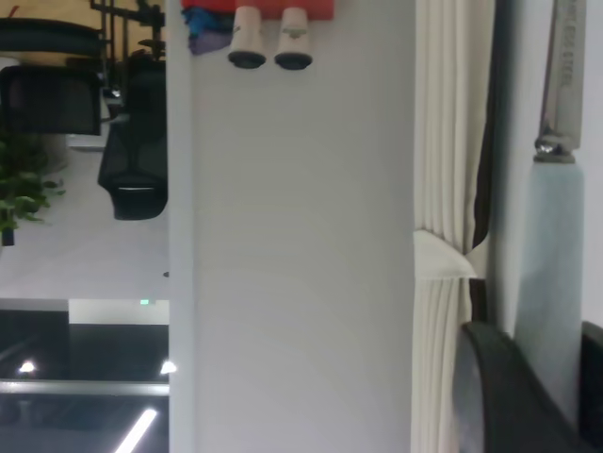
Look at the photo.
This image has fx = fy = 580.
Query: does the surface at (480,130) sit further than 0.6 meters away from the lens
1: Yes
2: No
Result: 1
Query: What's the depth to the surface at (125,402)?
1: 2.2 meters
2: 8.8 meters
3: 17.8 meters
4: 4.3 meters
Result: 4
Query: Measure how far the surface at (17,87) and the surface at (80,119) are from each other.
1: 0.3 meters
2: 0.5 meters
3: 0.2 meters
Result: 1
Query: Less than 3 meters between the lens and the surface at (200,155)?
1: Yes
2: No
Result: 1
Query: How far away does the surface at (80,119) sit from the point where this was shot?
1: 2.7 meters
2: 1.2 meters
3: 0.6 meters
Result: 1
